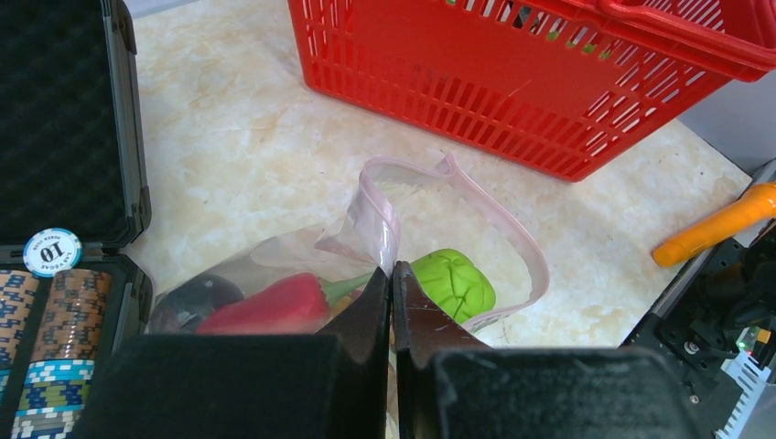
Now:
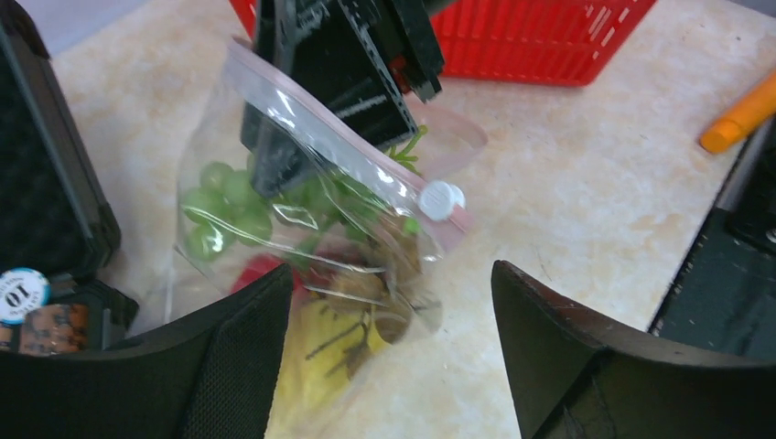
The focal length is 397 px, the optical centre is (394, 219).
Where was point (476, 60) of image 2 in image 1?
[489, 138]
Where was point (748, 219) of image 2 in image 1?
[673, 329]
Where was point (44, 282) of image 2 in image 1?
[78, 245]
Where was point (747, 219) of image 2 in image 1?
[672, 328]
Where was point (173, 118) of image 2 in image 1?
[212, 114]
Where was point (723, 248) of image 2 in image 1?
[649, 347]
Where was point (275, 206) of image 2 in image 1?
moved
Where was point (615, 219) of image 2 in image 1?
[571, 303]
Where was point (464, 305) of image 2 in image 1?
hidden
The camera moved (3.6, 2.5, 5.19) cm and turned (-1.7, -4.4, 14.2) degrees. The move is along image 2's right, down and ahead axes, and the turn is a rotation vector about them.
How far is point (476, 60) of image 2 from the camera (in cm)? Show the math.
In image 1: (489, 138)
Lens distortion: small
With the camera's turn undone = (489, 138) rotated by (1.7, 4.4, -14.2) degrees = (497, 99)
Shift in y = 99 − 60 = 39 px
Pixels from centre = 99 − 219 = -120 px
Depth = (focal length × move down − pixels from centre × move ahead) / shift = (397 × 2.5 − (-120) × 5.19) / 39 = (992.5 − (-622.8)) / 39 = 1615.3 / 39 = 41.4 cm
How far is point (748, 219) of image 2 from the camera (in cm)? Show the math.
In image 1: (673, 329)
Lens distortion: small
With the camera's turn undone = (673, 329) rotated by (1.7, 4.4, -14.2) degrees = (738, 243)
Shift in y = 243 − 219 = 24 px
Pixels from centre = 243 − 219 = 24 px
Depth = (focal length × move down − pixels from centre × move ahead) / shift = (397 × 2.5 − 24 × 5.19) / 24 = (992.5 − 124.56) / 24 = 867.94 / 24 = 36.2 cm
